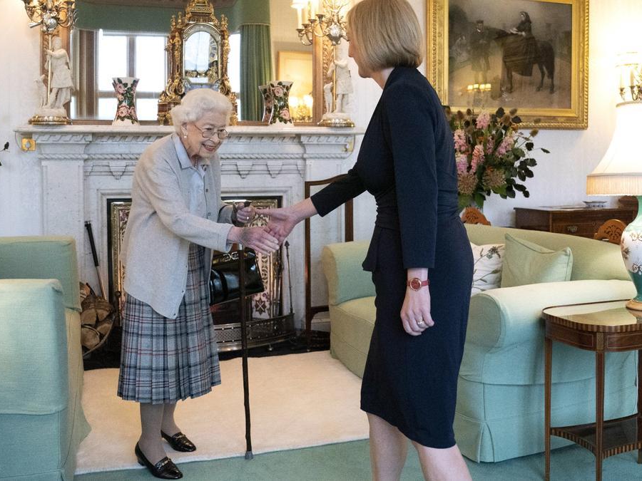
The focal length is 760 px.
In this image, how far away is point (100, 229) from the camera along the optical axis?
5143mm

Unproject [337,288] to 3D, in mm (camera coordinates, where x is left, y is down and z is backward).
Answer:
(-100, 288, -4531)

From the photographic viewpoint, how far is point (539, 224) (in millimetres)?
5710

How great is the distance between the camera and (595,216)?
5.69m

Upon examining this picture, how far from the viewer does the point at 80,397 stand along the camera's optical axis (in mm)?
3424

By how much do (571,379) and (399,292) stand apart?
4.69 ft

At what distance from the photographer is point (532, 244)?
138 inches

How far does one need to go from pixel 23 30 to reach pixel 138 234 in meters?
2.88

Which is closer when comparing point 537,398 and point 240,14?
point 537,398

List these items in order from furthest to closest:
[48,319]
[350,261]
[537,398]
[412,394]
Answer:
[350,261]
[537,398]
[48,319]
[412,394]

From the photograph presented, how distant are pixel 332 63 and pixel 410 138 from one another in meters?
3.85

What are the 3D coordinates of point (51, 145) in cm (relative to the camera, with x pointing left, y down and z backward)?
(171, -60, -493)

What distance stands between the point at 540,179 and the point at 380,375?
15.0ft

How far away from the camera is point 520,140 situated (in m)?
6.10

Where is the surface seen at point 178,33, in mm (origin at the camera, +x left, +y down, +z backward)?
(971, -1419, -5263)

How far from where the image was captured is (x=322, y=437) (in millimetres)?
3274

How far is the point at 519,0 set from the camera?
6.01 metres

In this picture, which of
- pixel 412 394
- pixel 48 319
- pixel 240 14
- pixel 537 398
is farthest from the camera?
pixel 240 14

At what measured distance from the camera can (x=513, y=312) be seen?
9.15 ft

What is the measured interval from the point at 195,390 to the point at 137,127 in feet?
8.50

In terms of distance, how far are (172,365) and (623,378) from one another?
1882 millimetres

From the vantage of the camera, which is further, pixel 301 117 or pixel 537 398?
pixel 301 117

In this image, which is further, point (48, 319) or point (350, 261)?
point (350, 261)
